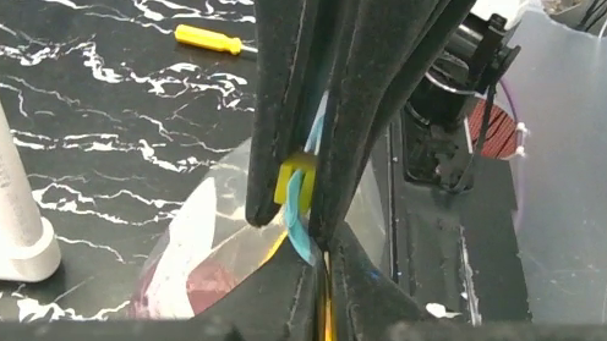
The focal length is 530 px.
The left/right gap between the gripper fingers and the zipper strip seen at (300, 224) measures 0.4 centimeters left.
